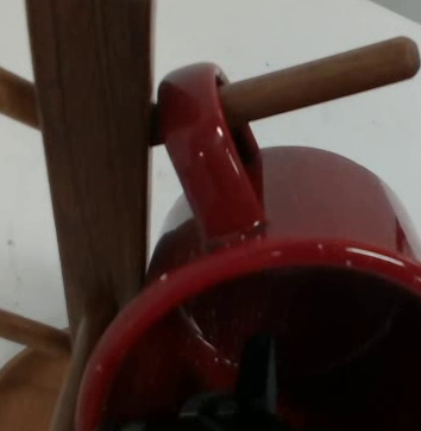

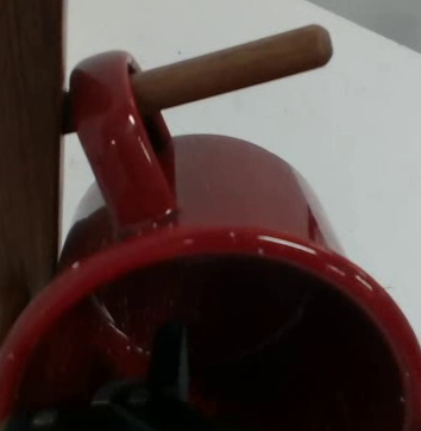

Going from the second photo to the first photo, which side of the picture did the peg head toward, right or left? Right.
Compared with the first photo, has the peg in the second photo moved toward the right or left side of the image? Left.
